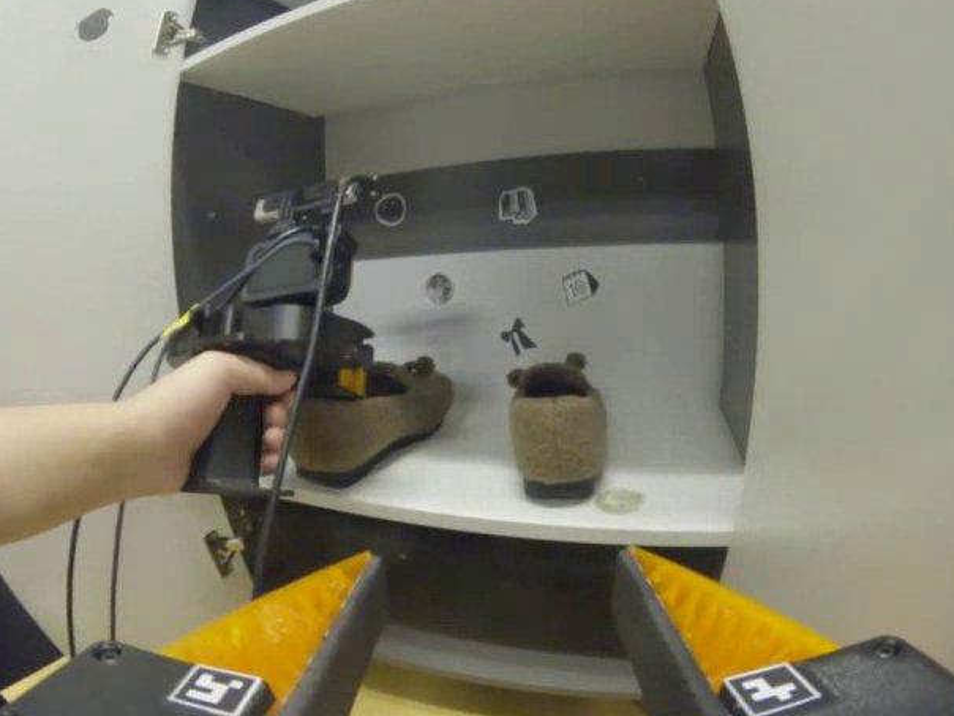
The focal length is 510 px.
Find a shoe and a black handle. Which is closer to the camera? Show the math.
Shoe: at (558, 402), depth: about 35.1 cm
Black handle: at (228, 457), depth: about 27.7 cm
Compare the depths: 27.7 < 35.1
Closer to the camera: black handle
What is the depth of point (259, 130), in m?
0.50
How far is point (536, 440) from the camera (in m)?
0.35
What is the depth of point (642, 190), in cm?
51.0
